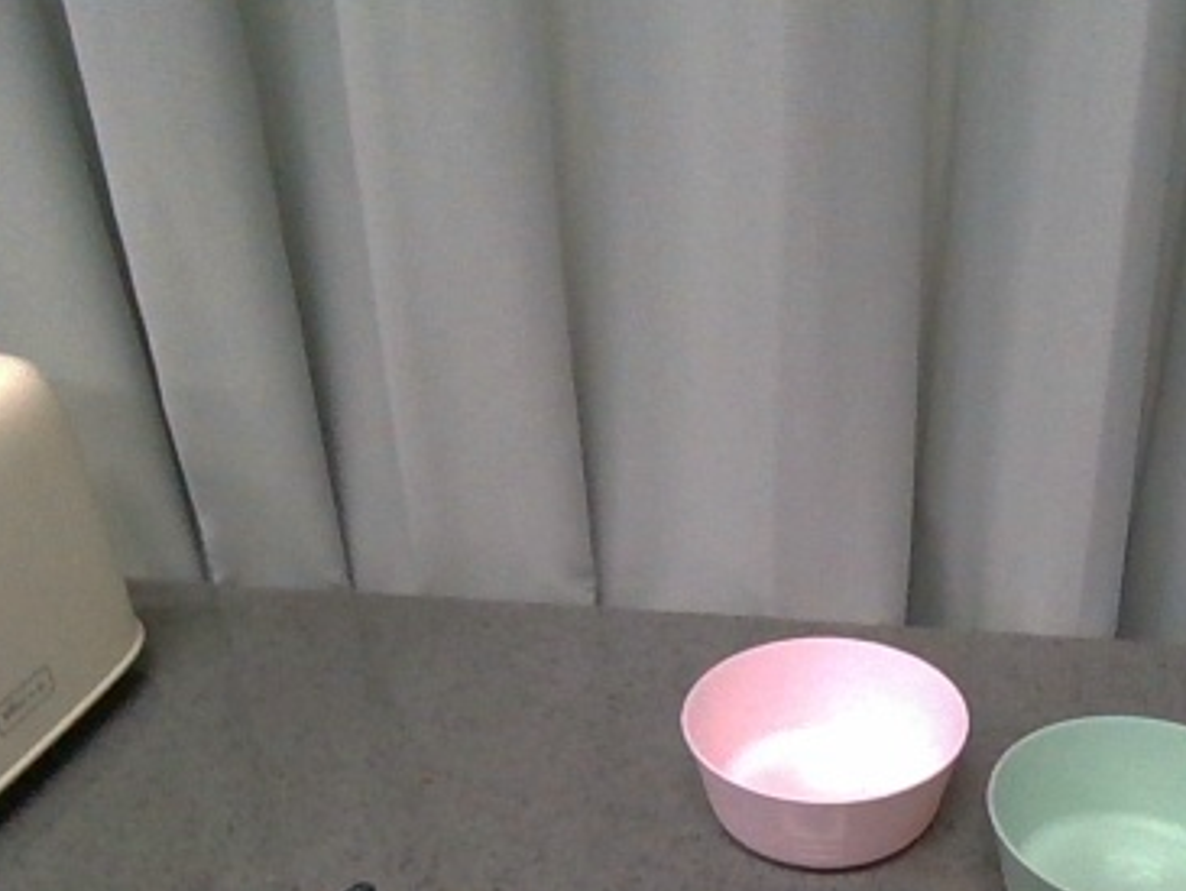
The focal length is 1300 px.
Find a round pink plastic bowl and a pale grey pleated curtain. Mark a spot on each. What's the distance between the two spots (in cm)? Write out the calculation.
Round pink plastic bowl: at (824, 753), depth ≈ 58.8 cm
Pale grey pleated curtain: at (818, 196), depth ≈ 57.3 cm
Offset in the image plane ≈ 24.9 cm
Depth offset = 58.8 - 57.3 = 1.5 cm
Distance = √(offset in the image plane² + depth offset²) = √(24.9² + 1.5²) = 24.9 cm
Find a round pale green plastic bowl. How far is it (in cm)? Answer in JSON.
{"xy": [1145, 847], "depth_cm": 52.7}
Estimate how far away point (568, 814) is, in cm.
55.4
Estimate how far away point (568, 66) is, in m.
0.585
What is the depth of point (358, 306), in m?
0.647
